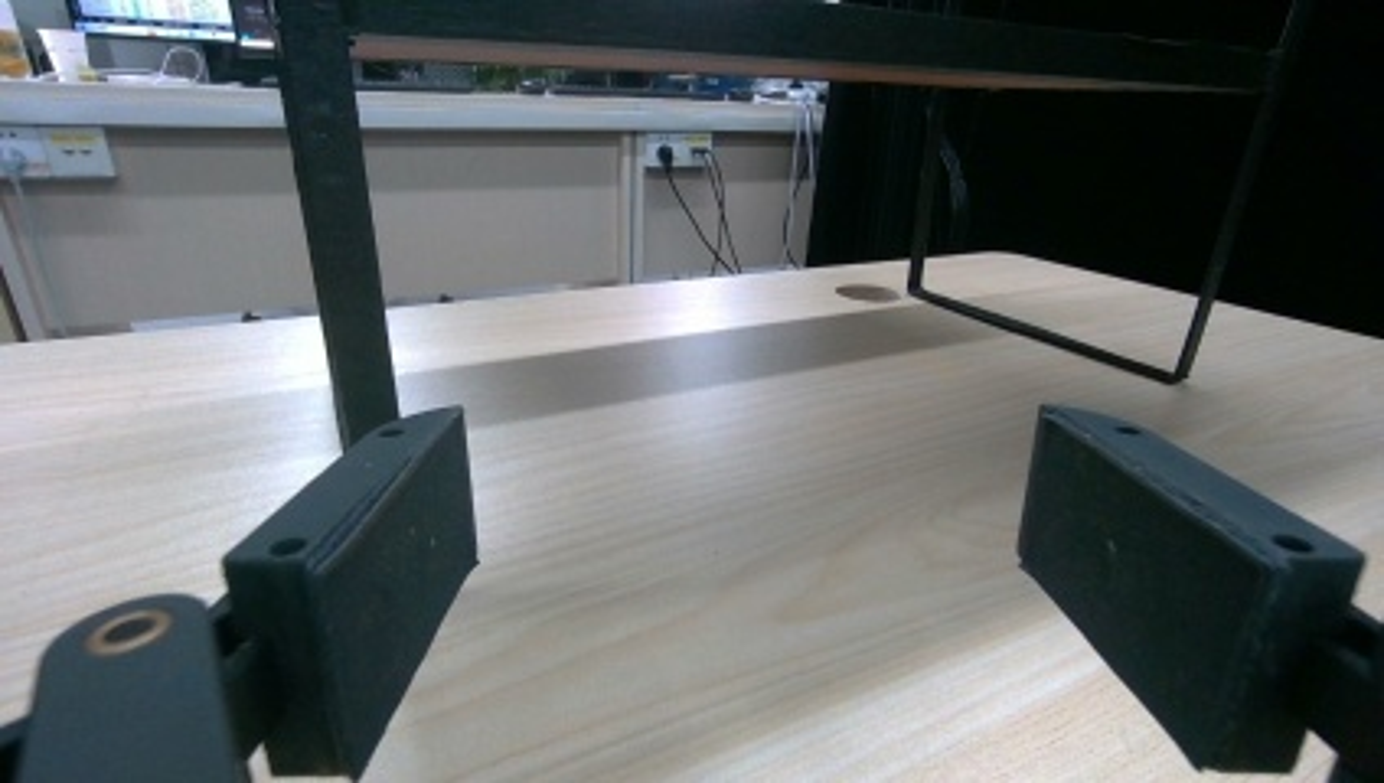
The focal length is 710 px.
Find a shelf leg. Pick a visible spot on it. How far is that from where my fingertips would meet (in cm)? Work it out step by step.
Where the fingertips would meet: at (751, 440), depth ≈ 11.4 cm
Shelf leg: at (334, 213), depth ≈ 14.5 cm
Forward = object depth - fingertip depth = 14.5 - 11.4 = 3.1 cm
Right of the fingertips ≈ -8.3 cm
Down from the fingertips ≈ -4.5 cm
Straight-line distance = sqrt(forward^2 + right^2 + down^2) = sqrt(3.1^2 + (-8.3)^2 + (-4.5)^2) = 9.9 cm
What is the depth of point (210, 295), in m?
1.283
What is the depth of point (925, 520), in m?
0.223
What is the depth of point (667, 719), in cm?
15.1
